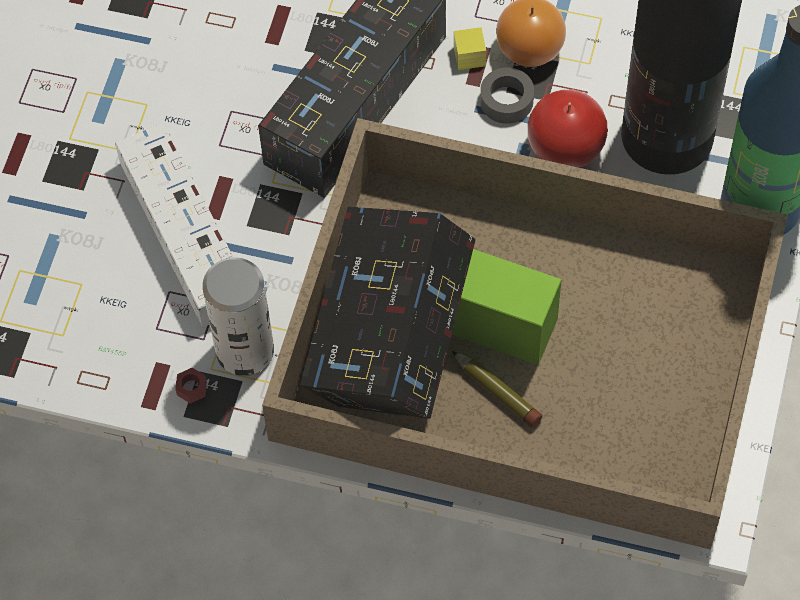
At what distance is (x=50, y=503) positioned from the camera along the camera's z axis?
2.776 m

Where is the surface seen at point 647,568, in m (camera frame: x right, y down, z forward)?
(0.299, 0.324, 2.723)

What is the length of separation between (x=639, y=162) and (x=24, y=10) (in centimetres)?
62.3

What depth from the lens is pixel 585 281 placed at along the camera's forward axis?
6.781 ft

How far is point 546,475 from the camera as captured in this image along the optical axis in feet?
6.243

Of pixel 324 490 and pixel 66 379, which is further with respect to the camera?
pixel 324 490

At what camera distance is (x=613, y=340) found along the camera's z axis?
203.8 cm

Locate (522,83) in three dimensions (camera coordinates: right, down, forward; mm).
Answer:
(117, -206, 2148)

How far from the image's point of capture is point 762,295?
197.6 cm

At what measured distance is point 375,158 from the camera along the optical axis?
2.102 meters

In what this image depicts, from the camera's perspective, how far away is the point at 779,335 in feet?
6.697

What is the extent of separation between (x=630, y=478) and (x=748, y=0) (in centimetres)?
52.7

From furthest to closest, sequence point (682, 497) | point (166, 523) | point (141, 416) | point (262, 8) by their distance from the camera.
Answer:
point (166, 523) → point (262, 8) → point (141, 416) → point (682, 497)

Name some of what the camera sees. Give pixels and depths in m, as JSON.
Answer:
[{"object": "cube", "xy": [469, 48], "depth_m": 2.158}]

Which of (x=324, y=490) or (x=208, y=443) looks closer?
(x=208, y=443)

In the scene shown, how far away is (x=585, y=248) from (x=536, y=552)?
2.434 ft

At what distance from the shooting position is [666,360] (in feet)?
6.654

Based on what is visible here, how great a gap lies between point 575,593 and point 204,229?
866 mm
